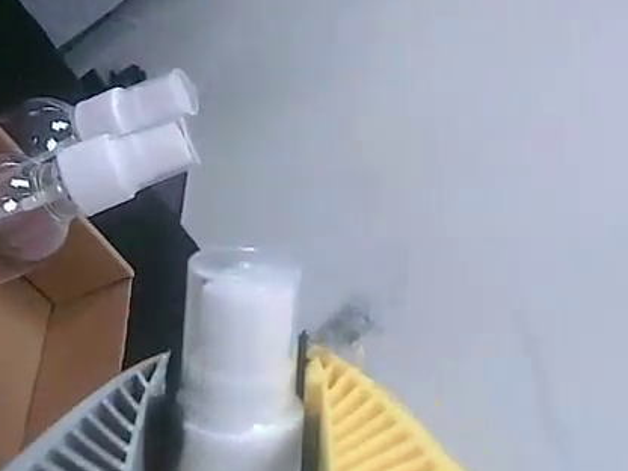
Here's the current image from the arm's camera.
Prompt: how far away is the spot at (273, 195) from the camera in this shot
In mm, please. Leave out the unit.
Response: 1195

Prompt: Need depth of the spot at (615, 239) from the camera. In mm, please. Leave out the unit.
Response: 854

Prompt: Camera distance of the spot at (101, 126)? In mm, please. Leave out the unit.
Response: 230

